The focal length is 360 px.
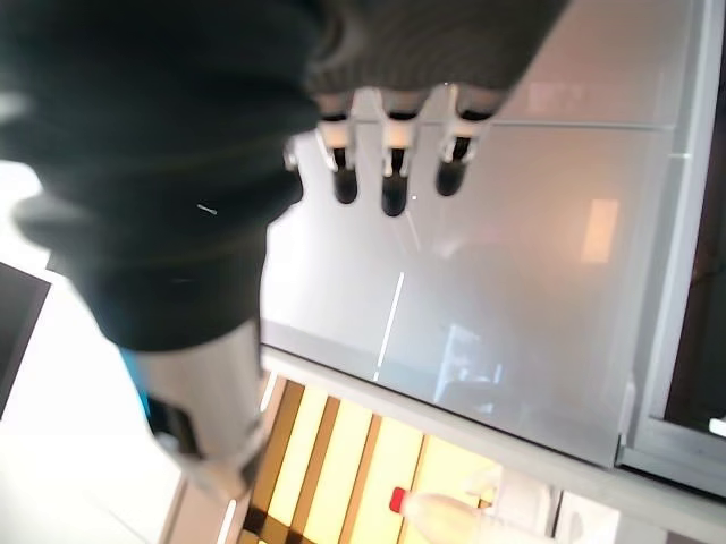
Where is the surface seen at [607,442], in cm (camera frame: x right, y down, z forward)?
(28.6, 16.8, 39.3)

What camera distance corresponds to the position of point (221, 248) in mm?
62

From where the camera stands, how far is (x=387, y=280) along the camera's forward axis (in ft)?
1.736

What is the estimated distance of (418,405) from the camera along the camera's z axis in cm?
44.1

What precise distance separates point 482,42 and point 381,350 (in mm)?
455

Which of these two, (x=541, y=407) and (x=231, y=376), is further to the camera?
(x=541, y=407)

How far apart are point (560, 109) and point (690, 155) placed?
16.3 centimetres

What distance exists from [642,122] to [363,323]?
1.468ft

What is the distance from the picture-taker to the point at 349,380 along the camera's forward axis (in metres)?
0.474

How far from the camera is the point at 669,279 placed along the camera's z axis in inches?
16.39

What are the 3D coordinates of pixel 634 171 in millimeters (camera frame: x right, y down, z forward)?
(362, -148, 450)

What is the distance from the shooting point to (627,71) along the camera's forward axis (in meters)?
0.476

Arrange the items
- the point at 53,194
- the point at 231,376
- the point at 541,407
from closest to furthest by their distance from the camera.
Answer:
the point at 53,194 → the point at 231,376 → the point at 541,407

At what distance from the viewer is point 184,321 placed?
6.6 cm

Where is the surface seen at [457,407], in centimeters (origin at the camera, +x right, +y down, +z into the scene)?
(14.0, 14.8, 45.1)

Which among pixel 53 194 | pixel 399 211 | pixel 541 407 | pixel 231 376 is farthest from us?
pixel 541 407

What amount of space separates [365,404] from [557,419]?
0.726ft

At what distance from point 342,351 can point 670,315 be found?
0.400 metres

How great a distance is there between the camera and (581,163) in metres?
0.474

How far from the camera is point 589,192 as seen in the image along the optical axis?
462 mm

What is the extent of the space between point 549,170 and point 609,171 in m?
0.069

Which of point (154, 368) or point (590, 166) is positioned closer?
point (154, 368)

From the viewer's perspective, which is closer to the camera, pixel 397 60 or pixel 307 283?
pixel 397 60
